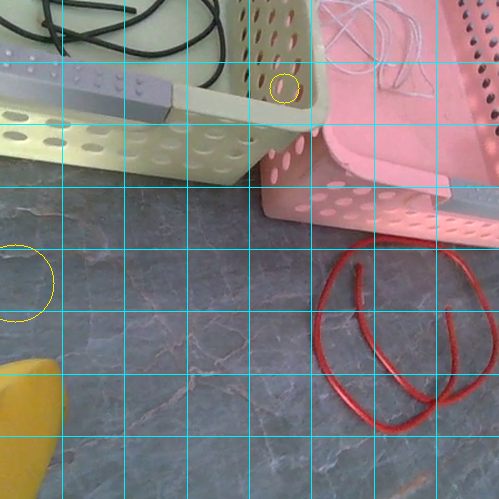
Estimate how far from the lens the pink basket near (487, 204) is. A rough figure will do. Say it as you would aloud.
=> Twenty-three centimetres.
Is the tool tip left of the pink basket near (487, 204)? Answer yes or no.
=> Yes.
